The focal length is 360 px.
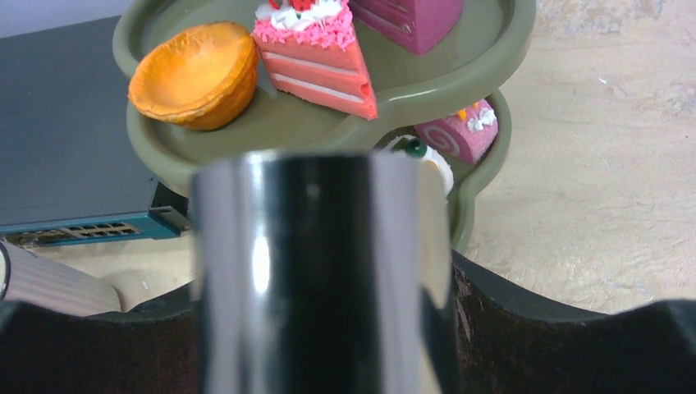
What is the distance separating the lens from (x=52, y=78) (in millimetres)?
390

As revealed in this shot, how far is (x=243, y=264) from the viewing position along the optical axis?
0.07m

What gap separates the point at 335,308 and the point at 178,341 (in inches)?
1.20

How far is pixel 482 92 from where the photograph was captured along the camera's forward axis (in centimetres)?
15.8

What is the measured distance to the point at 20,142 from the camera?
347mm

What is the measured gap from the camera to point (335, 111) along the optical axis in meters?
0.16

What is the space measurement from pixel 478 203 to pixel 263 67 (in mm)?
185

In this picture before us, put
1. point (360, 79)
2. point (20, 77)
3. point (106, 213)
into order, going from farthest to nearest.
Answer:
point (20, 77)
point (106, 213)
point (360, 79)

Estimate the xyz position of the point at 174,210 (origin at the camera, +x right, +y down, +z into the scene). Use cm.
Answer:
(-14.8, 0.6, 29.1)

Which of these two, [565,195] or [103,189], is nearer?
[565,195]

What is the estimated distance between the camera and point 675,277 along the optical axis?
227 millimetres

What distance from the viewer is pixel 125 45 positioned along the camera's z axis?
210mm

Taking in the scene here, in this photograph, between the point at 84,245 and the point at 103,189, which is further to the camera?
the point at 84,245

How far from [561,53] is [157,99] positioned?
0.35m

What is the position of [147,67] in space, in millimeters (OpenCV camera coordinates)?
(-100, -65, 171)

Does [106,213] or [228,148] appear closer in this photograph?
[228,148]

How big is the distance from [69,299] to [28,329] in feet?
0.85

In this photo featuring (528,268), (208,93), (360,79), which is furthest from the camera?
(528,268)

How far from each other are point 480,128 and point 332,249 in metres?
0.22

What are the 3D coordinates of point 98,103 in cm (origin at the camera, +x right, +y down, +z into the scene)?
(-25.8, -10.0, 35.4)

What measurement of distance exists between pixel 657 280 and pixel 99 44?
0.57 meters

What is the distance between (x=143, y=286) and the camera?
0.965 ft

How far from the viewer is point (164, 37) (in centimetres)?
22.5
